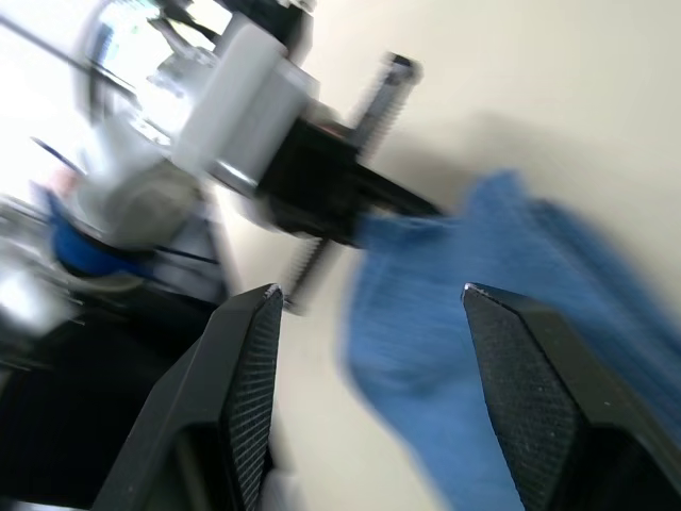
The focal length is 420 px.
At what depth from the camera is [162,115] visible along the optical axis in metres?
0.135

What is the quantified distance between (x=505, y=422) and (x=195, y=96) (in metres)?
0.117

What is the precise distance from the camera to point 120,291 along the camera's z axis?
0.336m

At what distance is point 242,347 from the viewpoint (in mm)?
67

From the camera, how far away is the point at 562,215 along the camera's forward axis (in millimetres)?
147

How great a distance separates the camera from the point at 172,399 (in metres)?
0.061

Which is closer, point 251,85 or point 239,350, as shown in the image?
point 239,350

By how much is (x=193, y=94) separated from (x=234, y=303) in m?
0.076

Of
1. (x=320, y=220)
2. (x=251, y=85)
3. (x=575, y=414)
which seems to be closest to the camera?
(x=575, y=414)

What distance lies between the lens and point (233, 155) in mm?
126

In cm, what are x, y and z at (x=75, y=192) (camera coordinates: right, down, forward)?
(-16.5, -3.7, 25.6)

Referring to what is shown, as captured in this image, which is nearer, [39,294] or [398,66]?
[398,66]

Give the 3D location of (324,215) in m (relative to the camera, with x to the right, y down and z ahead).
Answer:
(-0.007, -0.015, 0.165)

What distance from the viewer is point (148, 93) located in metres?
0.141

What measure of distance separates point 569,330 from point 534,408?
0.014 meters

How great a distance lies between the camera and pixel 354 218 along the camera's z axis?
0.173m

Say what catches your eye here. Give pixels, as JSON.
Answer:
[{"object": "blue fabric", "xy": [431, 319]}]

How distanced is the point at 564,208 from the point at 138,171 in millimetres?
220
